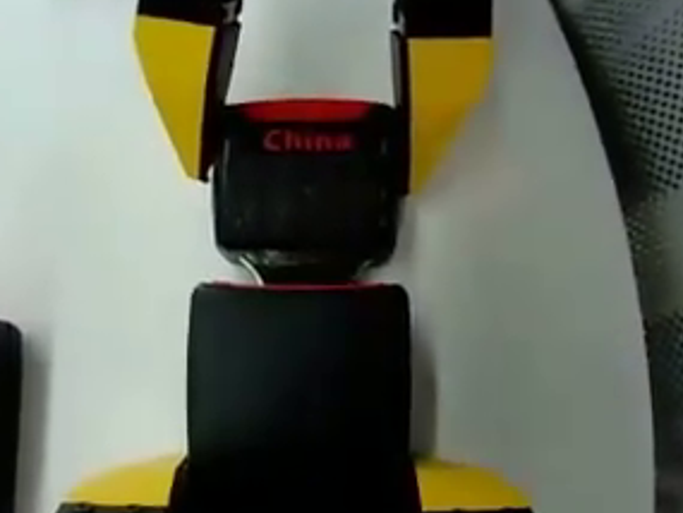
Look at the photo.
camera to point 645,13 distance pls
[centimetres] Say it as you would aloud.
Fifteen centimetres.
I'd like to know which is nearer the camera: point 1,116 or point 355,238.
Point 355,238.
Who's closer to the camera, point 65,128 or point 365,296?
Point 365,296.
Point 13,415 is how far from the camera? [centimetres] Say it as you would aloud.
Thirteen centimetres.
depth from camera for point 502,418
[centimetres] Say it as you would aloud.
Fourteen centimetres.
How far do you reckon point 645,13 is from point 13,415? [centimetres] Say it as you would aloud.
Twenty-six centimetres.
